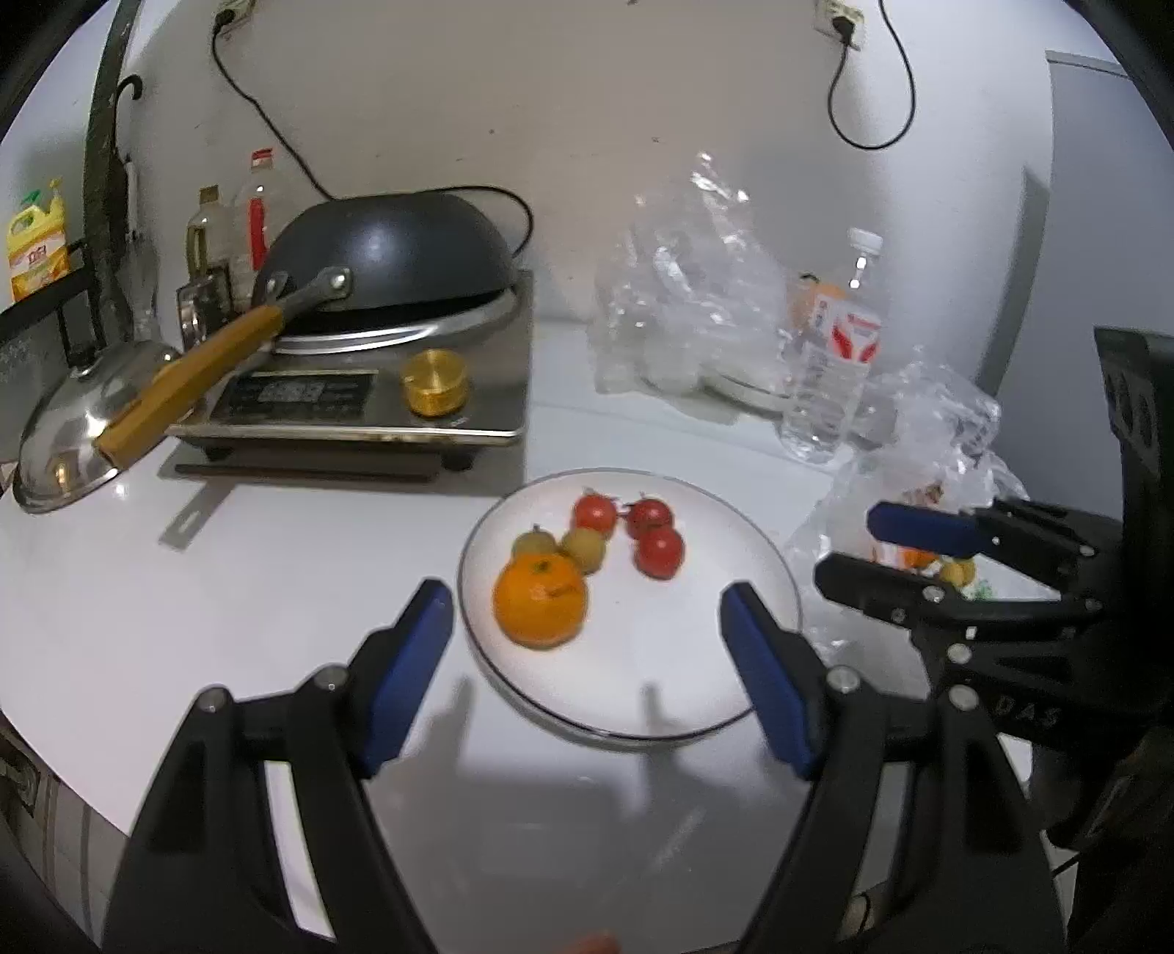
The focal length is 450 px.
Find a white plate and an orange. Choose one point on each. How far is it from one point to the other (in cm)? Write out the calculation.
White plate: at (650, 671), depth: about 20.2 cm
Orange: at (540, 594), depth: about 18.9 cm
Difference across the image: about 6.7 cm
Depth difference = 20.2 - 18.9 = 1.3 cm
Distance = sqrt(difference across the image^2 + depth difference^2) = sqrt(6.7^2 + 1.3^2) = 6.8 cm
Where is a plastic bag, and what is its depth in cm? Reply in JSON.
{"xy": [690, 293], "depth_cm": 36.8}
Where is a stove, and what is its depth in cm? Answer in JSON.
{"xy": [315, 405], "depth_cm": 25.1}
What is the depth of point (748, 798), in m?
0.152
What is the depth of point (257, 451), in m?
0.292
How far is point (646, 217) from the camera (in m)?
0.399
